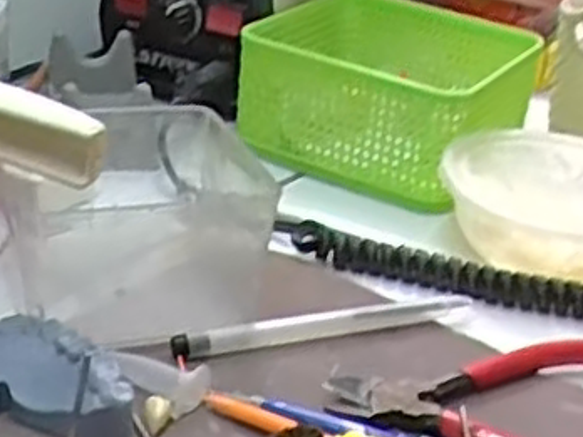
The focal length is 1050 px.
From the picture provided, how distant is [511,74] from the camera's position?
0.530 meters

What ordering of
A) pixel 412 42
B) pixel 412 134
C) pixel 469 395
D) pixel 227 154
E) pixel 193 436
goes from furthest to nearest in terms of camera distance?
pixel 412 42, pixel 412 134, pixel 227 154, pixel 469 395, pixel 193 436

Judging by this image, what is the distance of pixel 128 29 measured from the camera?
0.594 meters

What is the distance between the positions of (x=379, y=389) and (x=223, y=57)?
262 millimetres

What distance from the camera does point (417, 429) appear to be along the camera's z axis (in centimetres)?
36.1

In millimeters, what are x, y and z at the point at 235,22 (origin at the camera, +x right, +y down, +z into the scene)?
(-30, -105, 566)

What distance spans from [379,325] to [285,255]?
0.064m

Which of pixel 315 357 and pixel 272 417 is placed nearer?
pixel 272 417

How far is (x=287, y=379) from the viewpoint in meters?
0.381

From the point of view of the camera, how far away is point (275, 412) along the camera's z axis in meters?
0.360

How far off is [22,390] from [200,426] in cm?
6.0

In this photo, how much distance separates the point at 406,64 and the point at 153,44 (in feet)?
0.501

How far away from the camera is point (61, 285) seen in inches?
16.61

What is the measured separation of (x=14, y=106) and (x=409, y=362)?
0.177 metres

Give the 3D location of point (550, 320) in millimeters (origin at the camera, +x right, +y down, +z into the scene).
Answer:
(110, 43, 444)

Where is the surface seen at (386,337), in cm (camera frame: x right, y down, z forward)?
(3.8, 4.8, 41.9)

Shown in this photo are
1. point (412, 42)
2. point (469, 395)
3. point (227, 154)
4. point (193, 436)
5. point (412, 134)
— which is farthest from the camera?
point (412, 42)

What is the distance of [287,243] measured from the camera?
46.6 cm

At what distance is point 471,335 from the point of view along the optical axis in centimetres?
42.7

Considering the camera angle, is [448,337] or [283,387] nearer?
[283,387]

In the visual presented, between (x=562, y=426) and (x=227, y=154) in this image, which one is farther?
(x=227, y=154)

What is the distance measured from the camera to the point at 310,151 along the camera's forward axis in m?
0.540

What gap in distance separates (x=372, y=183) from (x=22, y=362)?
228 millimetres
